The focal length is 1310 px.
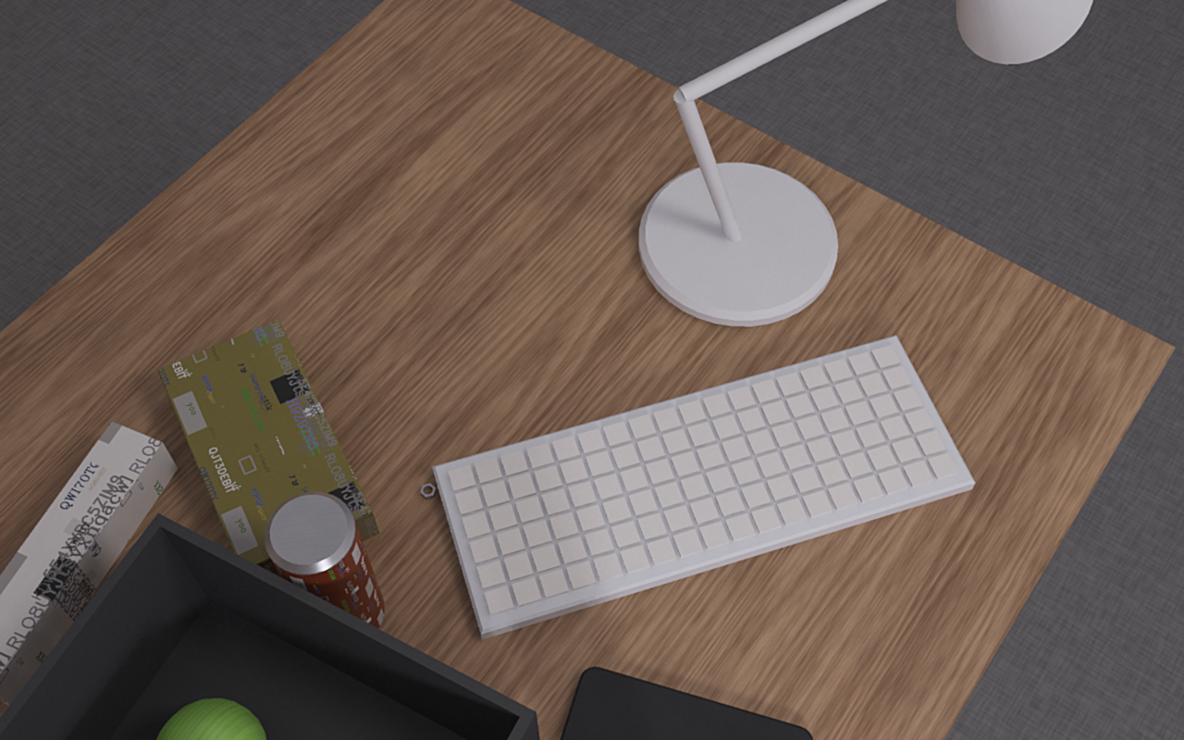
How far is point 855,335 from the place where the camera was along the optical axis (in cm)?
99.6

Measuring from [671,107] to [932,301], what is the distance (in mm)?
281

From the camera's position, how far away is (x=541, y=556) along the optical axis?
2.896 ft

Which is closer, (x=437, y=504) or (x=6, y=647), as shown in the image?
(x=6, y=647)

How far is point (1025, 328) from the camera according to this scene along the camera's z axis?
0.998 metres

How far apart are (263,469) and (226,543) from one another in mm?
60

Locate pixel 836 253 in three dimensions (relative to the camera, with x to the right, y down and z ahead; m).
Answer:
(0.190, -0.090, 1.020)

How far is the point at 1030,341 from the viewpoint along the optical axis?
99.2 cm

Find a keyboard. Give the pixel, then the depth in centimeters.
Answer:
(695, 484), 91.1 centimeters

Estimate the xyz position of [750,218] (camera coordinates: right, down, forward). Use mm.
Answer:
(125, -119, 1033)

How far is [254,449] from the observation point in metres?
0.905

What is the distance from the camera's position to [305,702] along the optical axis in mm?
845

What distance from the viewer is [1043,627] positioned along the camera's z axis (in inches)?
71.66

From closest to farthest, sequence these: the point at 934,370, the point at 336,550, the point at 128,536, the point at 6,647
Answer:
the point at 336,550, the point at 6,647, the point at 128,536, the point at 934,370

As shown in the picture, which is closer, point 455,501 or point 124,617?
point 124,617

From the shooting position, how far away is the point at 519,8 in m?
1.184

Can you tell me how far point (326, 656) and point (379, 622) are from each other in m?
0.043

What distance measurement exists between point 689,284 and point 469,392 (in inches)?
7.35

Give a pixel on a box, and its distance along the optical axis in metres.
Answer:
[259, 436], 0.911 metres
